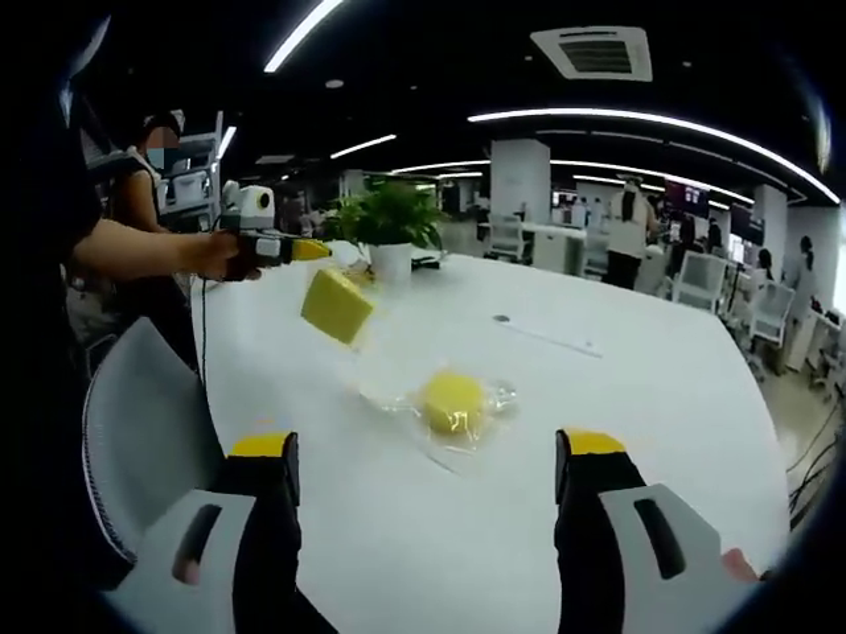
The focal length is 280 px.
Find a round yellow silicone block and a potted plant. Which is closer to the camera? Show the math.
Round yellow silicone block: pixel (451, 396), depth ≈ 32.9 cm
Potted plant: pixel (391, 218), depth ≈ 81.7 cm
Depths: 32.9 < 81.7
Answer: round yellow silicone block
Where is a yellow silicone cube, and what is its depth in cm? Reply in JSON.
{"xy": [336, 307], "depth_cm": 32.1}
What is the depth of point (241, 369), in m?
0.435
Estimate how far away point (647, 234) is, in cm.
189.9
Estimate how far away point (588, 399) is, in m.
0.350
